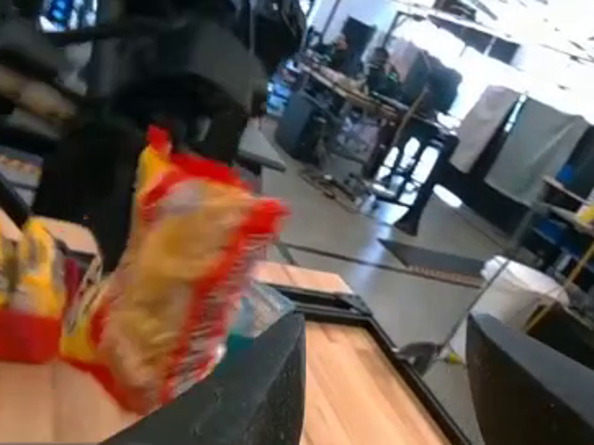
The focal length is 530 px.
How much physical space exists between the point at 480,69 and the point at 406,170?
1.25m

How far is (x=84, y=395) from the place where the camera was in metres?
0.56

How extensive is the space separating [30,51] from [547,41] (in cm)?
569.4

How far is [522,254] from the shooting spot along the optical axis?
3.98 meters

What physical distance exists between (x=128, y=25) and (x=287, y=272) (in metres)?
0.73

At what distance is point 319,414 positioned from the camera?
2.258 feet

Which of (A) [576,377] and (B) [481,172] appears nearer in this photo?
(A) [576,377]

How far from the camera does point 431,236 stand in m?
5.12

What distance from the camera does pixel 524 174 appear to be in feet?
14.35

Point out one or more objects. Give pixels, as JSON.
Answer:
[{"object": "held packet", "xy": [174, 290]}]

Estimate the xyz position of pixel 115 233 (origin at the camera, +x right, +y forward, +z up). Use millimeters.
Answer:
(-95, 290, -6)

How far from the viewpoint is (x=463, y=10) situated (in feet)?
17.60

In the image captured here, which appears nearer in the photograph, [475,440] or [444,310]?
[475,440]

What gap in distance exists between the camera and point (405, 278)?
3863 mm

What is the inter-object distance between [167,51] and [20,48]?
0.07 m

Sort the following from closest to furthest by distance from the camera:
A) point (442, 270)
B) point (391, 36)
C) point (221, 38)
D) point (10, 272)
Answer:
point (221, 38), point (10, 272), point (442, 270), point (391, 36)

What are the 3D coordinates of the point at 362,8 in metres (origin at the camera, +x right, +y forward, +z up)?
(0.691, 5.566, 2.217)

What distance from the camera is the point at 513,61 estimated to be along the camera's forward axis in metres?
5.14
